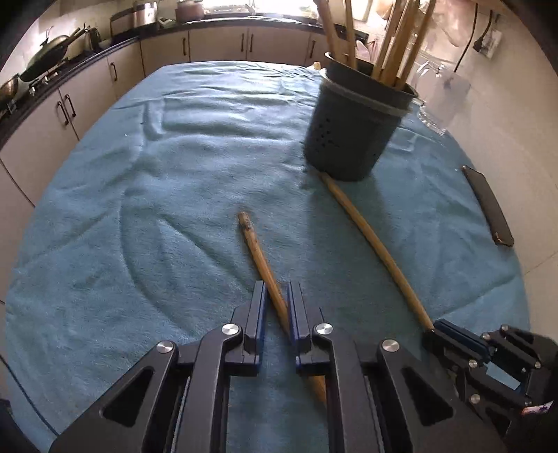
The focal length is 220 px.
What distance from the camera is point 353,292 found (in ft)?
0.445

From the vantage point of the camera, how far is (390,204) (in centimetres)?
18.5

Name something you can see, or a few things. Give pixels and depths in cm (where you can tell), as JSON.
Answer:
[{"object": "clear glass jug", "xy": [436, 101]}, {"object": "holder", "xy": [349, 132], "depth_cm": 14.6}, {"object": "blue cloth", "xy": [157, 209], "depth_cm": 14.6}, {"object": "longer chopstick", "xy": [370, 237], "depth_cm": 15.6}, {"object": "dark phone", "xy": [488, 206]}, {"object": "shorter chopstick", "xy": [255, 244], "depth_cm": 14.1}]

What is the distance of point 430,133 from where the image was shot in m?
0.311

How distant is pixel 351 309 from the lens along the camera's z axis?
129 millimetres

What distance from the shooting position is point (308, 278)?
13.7cm

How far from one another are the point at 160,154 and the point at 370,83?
190 millimetres

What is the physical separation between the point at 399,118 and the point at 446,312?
6.54 inches

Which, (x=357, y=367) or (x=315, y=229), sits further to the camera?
(x=315, y=229)

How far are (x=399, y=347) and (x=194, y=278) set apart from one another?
11.8 cm

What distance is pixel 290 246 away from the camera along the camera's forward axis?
0.483 ft

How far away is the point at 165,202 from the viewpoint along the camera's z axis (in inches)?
5.94

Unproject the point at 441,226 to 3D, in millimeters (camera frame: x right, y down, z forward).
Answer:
(177, -6, 182)

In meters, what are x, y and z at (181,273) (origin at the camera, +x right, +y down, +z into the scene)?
(-0.061, 0.027, 0.126)

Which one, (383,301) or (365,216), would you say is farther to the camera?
(365,216)

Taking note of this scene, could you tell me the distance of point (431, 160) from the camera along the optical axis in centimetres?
25.1

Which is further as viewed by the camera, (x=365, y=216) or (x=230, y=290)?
(x=365, y=216)
